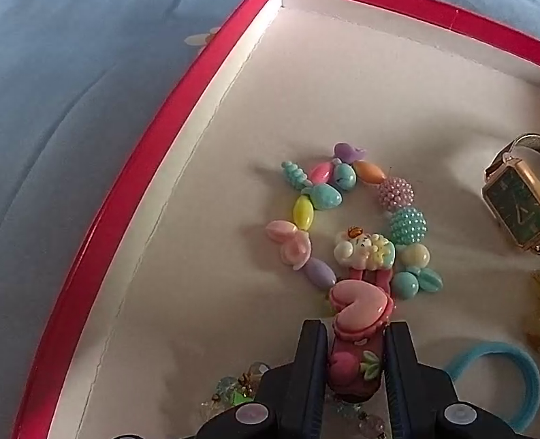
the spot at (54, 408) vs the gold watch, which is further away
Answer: gold watch
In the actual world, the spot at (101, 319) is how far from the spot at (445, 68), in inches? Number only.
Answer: 7.9
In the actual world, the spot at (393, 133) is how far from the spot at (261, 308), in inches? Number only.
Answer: 3.8
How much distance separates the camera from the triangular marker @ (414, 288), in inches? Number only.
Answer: can't see any triangular marker
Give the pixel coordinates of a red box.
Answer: (115, 203)
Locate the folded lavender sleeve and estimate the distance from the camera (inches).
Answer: not in view
